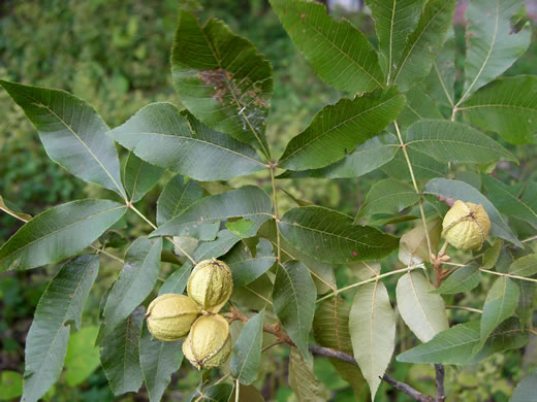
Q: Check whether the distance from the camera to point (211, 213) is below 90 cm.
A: Yes
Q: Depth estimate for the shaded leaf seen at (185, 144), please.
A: 41.1 cm
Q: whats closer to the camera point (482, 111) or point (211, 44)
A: Point (211, 44)
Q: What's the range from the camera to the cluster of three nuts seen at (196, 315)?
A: 41.4 cm
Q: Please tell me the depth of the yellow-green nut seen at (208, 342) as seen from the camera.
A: 40.1 cm
